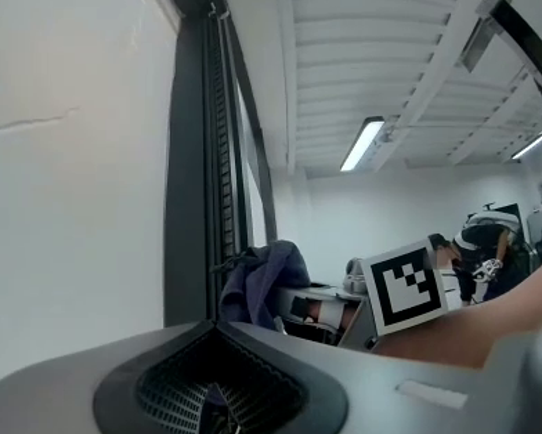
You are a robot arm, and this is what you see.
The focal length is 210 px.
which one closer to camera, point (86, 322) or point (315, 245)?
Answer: Point (86, 322).
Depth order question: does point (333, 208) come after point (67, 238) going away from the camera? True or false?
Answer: True.
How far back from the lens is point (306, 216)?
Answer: 127.8 inches.
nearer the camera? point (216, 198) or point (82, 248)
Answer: Point (82, 248).
